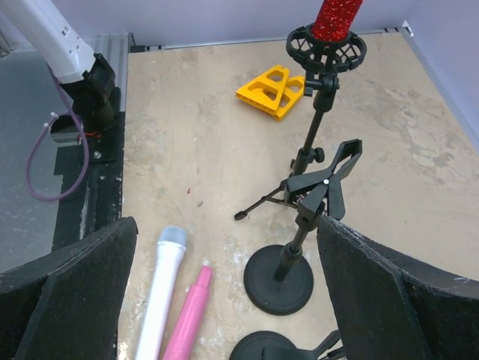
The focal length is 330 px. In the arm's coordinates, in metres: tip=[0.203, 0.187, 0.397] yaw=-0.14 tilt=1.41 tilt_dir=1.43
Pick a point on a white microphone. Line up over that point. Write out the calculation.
White microphone: pixel (159, 300)
Spot straight below the gripper: (224, 354)
Offset right in the picture ~ -0.094 m
Offset up in the picture ~ 0.067 m
Picture right, in the arm's axes = (cos(yaw), sin(yaw)) = (cos(-0.14), sin(-0.14)) = (0.990, -0.140)
Picture up, in the arm's axes = (-sin(yaw), cos(yaw)) = (0.140, 0.990)
Move = offset right * picture right + offset up * picture up = -0.094 * (0.990, -0.140) + 0.067 * (0.140, 0.990) = (-0.084, 0.079) m
New position = tip + move = (0.203, 0.187) + (-0.084, 0.079) = (0.119, 0.266) m
Distance to move = sqrt((-0.084)**2 + 0.079**2) = 0.115 m
Lined up already (within 0.02 m)? 0.115 >= 0.02, so no
